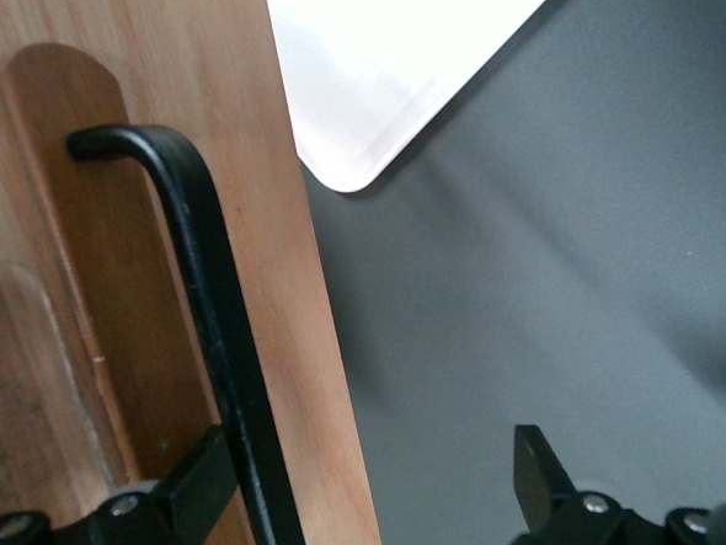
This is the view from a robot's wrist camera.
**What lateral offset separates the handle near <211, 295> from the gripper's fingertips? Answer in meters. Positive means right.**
-0.035

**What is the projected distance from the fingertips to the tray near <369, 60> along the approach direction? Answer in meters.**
0.216

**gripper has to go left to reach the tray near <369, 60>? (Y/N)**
Y

